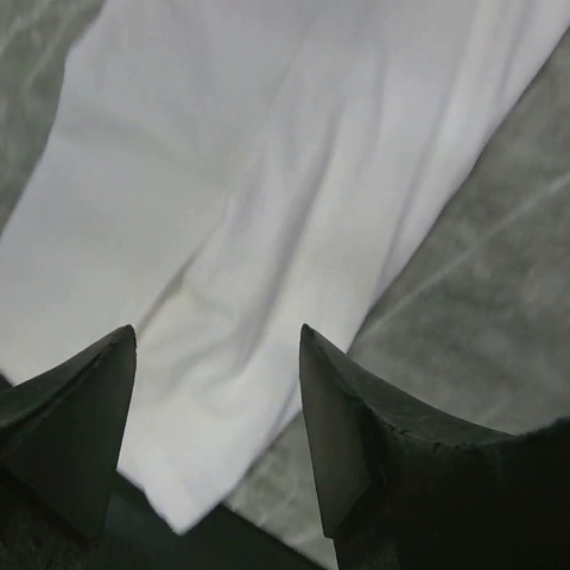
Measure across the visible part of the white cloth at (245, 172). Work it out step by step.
Physical size ≈ 23.5 cm
Opposite edges: (71, 51), (394, 276)
Size in pixels = √((394 - 71)² + (276 - 51)²) = 394 px
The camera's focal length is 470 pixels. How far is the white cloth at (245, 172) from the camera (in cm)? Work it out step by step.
Distance = focal length · physical size / size in pixels = 470 · 23.5 / 394 = 28.0 cm
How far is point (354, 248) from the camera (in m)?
0.257
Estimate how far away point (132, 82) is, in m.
0.277
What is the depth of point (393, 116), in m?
0.239
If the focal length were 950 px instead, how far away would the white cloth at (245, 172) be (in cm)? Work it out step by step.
Distance = focal length · physical size / size in pixels = 950 · 23.5 / 394 = 56.7 cm
